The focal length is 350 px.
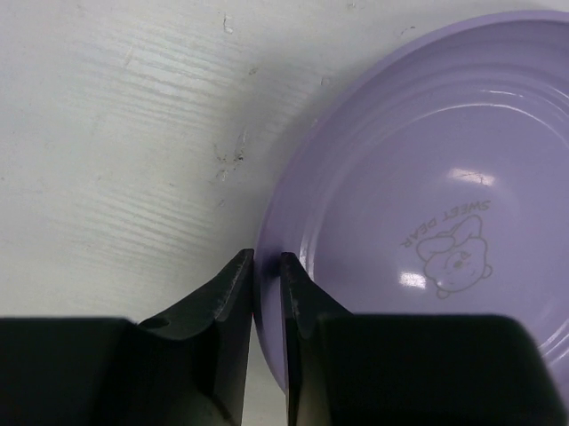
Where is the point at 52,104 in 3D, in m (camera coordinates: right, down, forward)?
(-0.088, -0.044, 0.131)

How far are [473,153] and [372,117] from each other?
0.158ft

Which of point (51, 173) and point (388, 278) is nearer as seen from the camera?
point (51, 173)

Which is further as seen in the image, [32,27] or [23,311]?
[23,311]

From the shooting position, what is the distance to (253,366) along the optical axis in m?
0.173

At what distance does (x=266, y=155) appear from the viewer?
14.5cm

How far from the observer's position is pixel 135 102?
0.440 ft

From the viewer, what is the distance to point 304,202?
148 millimetres

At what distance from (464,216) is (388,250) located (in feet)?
0.123

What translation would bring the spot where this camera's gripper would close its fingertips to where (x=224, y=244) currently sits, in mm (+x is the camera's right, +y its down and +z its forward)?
(-19, -5, 4)

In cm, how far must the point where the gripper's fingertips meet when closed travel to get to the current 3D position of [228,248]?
1.9

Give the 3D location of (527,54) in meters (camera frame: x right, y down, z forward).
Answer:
(0.096, -0.064, 0.133)

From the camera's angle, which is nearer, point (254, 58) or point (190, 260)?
point (254, 58)

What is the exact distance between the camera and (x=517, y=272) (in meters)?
0.167

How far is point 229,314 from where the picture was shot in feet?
0.267

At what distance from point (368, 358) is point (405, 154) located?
129 millimetres

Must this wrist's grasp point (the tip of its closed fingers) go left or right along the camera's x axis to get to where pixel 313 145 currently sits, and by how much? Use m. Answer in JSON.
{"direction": "right", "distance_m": 0.019}

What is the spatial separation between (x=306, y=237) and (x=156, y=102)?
82mm

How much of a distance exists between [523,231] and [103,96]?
19.1cm

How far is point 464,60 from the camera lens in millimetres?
132

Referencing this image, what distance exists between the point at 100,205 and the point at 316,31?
0.366 ft

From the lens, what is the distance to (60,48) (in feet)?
0.415

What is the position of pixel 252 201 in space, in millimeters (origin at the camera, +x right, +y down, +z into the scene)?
(-12, -8, 150)

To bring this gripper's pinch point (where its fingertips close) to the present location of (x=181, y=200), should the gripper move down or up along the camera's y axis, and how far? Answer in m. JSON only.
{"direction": "up", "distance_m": 0.025}

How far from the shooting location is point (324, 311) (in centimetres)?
8.3
